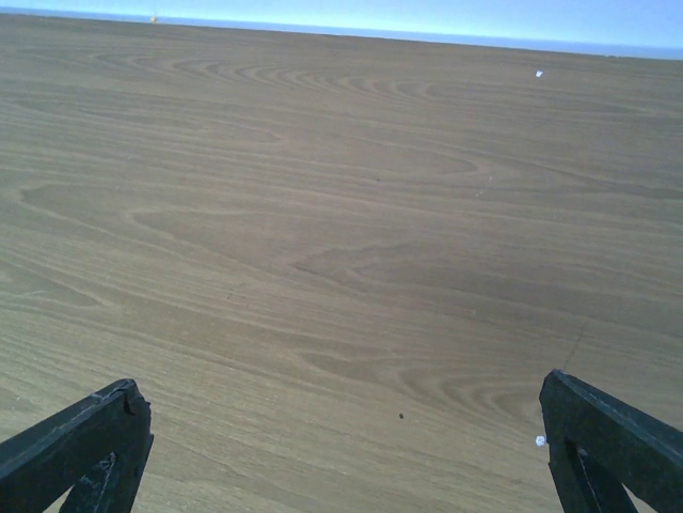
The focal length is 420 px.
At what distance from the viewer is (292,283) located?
27.1cm

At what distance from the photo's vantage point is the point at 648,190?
27.5 cm

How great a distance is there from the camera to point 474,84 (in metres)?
0.34

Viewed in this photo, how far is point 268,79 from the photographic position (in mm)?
372

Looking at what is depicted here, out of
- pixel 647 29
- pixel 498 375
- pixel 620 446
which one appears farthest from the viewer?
pixel 647 29

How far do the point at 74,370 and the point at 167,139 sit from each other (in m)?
0.19

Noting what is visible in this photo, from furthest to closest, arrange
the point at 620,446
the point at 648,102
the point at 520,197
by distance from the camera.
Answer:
the point at 648,102
the point at 520,197
the point at 620,446

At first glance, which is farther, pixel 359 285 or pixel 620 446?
pixel 359 285

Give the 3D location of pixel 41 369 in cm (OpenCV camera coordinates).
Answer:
(-19.2, 7.1, 26.3)

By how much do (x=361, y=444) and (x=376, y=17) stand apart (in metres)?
0.37

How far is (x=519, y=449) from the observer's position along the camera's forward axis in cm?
21.1

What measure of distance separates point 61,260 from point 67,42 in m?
0.28

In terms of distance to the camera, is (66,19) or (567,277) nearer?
(567,277)

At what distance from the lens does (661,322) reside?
0.765 ft

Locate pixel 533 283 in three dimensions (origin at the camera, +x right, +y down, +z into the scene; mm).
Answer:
(115, 16, 253)

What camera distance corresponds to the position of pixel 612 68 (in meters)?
0.33

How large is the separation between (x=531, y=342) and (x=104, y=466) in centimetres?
21.9

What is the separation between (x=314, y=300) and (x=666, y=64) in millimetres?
334

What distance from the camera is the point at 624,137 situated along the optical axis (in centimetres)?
29.8

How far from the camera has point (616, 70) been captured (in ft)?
1.08

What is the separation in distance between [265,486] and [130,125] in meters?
0.31

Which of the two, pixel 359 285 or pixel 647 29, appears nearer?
pixel 359 285

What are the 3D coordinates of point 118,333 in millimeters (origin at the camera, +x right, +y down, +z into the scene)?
(-145, 49, 268)
